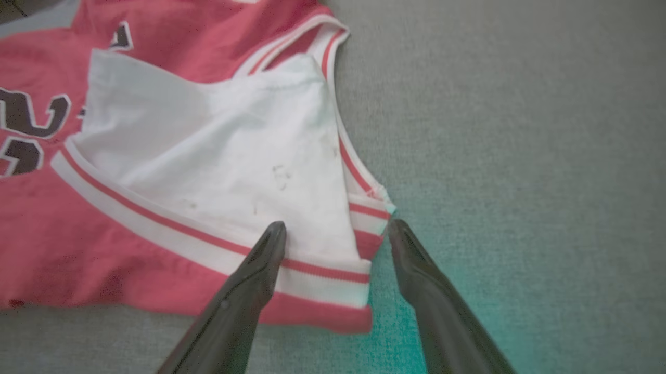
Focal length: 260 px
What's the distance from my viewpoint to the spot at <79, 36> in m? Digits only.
0.198
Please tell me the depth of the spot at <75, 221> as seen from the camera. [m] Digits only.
0.111
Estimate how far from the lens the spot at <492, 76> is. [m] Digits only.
0.150
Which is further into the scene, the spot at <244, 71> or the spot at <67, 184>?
spot at <244, 71>
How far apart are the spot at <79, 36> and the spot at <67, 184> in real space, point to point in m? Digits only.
0.177
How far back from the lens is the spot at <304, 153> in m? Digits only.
0.120
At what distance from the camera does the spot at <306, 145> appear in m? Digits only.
0.122
